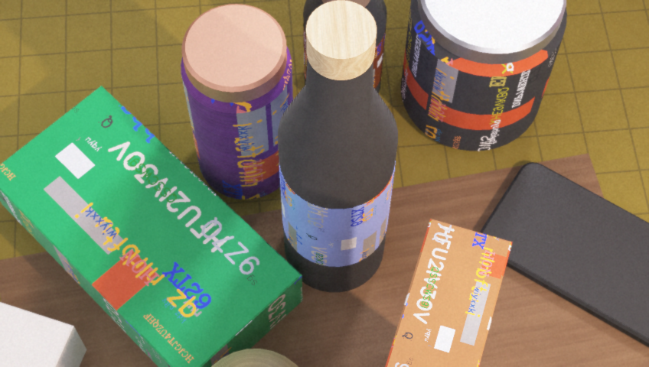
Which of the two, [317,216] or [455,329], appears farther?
[317,216]

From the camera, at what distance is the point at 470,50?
0.64 meters

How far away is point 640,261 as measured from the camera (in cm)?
69.3

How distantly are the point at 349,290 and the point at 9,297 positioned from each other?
200 mm

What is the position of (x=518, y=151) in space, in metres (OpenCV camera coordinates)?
(0.122, -0.020, 0.736)

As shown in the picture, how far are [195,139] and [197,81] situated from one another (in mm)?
77

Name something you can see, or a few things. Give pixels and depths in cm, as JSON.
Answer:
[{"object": "bottle", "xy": [337, 155], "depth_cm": 55.3}]

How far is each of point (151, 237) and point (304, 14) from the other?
15.8 centimetres

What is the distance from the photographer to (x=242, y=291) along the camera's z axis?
2.126ft

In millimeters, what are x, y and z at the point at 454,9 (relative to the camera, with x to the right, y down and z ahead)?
(72, -96, 647)

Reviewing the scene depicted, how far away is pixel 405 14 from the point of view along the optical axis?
30.77 inches

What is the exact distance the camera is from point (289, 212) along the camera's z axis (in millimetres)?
623

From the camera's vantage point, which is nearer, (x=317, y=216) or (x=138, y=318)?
(x=317, y=216)

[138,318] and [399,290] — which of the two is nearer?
[138,318]

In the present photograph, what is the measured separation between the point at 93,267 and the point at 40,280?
0.06m

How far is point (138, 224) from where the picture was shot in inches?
26.22

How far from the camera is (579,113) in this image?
0.75m

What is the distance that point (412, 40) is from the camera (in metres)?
0.68
